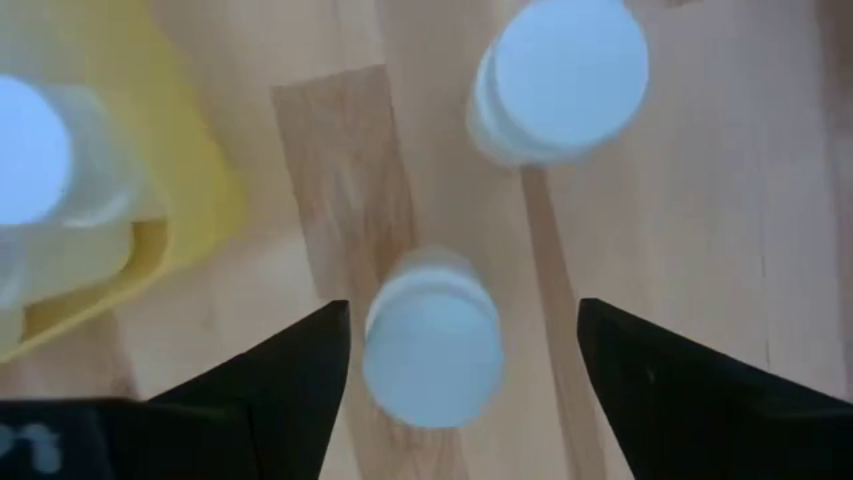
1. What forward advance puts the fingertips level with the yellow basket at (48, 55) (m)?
Approx. 0.086 m.
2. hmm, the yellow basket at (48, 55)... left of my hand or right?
Left.
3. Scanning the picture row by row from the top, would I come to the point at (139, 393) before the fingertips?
No.
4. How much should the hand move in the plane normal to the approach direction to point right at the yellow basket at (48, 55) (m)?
0.160 m left and 0.068 m up.
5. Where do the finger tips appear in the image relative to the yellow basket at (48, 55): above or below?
Below.
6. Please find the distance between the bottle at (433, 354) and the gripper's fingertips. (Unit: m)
Approx. 0.013 m.
